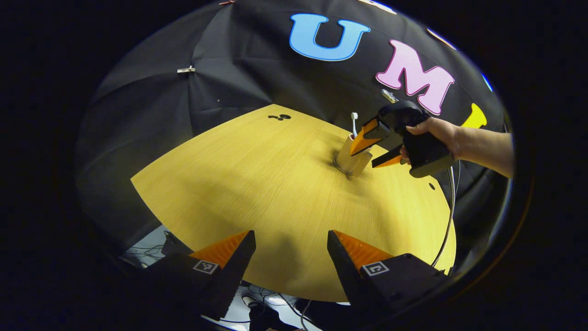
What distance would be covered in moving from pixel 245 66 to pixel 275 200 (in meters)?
0.734

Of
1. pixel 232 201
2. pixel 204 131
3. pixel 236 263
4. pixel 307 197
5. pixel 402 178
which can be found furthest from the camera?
pixel 204 131

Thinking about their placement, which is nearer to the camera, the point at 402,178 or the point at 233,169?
the point at 233,169

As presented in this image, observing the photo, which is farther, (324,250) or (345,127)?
(345,127)

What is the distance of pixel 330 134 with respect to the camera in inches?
23.72

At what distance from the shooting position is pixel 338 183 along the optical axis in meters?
0.377

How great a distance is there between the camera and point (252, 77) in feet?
1.940

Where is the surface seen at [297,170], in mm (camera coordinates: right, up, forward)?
(10, -4, 375)

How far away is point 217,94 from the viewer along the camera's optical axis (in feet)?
1.938

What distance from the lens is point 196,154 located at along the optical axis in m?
0.316

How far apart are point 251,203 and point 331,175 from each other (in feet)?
0.765

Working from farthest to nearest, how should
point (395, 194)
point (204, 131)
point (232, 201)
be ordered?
point (204, 131) → point (395, 194) → point (232, 201)

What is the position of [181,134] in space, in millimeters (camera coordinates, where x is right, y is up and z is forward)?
(-547, 192, 541)

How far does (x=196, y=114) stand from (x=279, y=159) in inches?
22.21

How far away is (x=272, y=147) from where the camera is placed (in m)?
0.426

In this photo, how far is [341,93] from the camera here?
0.556 meters

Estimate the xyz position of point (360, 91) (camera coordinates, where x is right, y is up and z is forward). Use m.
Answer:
(0.289, 0.383, 0.505)

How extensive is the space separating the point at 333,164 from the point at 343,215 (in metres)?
0.196

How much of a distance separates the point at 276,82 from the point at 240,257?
30.39 inches

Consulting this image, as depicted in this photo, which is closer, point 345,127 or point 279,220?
point 279,220

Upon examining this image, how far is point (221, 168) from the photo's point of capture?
0.309 m

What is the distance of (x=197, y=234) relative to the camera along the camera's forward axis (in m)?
0.182

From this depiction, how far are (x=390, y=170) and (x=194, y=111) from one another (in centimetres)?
95.3
